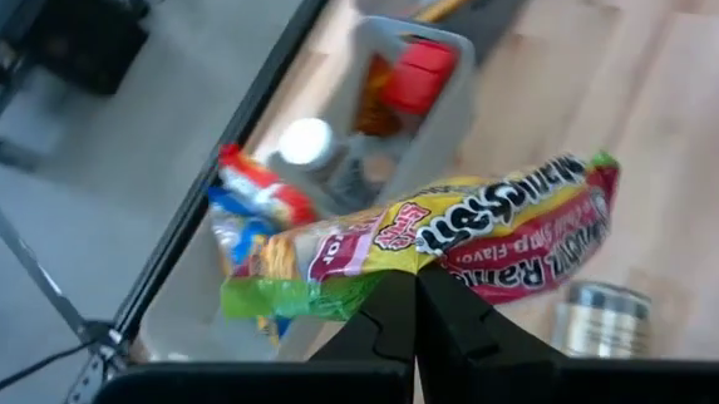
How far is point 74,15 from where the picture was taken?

Point 74,15 sits about 224.2 cm away.

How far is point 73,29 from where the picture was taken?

Point 73,29 sits about 226.2 cm away.

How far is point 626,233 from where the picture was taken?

Point 626,233 sits about 31.3 cm away.

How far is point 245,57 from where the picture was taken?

Point 245,57 sits about 203.8 cm away.

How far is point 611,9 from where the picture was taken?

Point 611,9 sits about 38.2 cm away.

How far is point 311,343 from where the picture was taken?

Point 311,343 sits about 38.3 cm away.

